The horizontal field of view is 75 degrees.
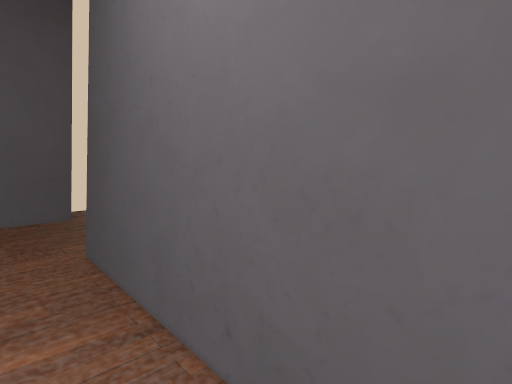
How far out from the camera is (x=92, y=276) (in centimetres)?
250.0

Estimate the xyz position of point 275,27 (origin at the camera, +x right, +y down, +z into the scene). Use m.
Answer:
(0.074, -0.625, 1.276)

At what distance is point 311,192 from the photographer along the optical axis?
3.960 ft

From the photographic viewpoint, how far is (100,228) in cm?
257.5

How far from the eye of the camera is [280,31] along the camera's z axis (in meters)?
1.26

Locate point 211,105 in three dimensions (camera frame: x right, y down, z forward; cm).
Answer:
(-20.7, -40.3, 156.6)

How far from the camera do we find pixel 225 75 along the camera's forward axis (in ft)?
4.88

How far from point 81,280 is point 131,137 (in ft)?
3.70

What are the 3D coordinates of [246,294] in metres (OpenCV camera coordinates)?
(-0.042, 0.451, 1.478)

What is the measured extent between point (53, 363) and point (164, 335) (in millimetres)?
541

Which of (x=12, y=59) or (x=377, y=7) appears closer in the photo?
(x=377, y=7)

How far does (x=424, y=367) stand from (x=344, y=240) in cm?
42.3

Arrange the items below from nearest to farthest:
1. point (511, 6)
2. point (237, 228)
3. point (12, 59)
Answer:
point (511, 6) → point (237, 228) → point (12, 59)

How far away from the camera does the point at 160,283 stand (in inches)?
78.43

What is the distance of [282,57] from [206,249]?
948mm

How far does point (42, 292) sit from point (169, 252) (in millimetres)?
1020

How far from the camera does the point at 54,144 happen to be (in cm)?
342.6

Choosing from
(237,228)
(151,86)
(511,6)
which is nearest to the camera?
(511,6)

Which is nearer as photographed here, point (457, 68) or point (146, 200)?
point (457, 68)

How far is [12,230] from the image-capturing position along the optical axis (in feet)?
10.57

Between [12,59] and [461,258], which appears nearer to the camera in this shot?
[461,258]

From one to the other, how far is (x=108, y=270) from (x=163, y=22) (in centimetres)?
176.7

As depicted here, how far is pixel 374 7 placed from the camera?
1.01 meters
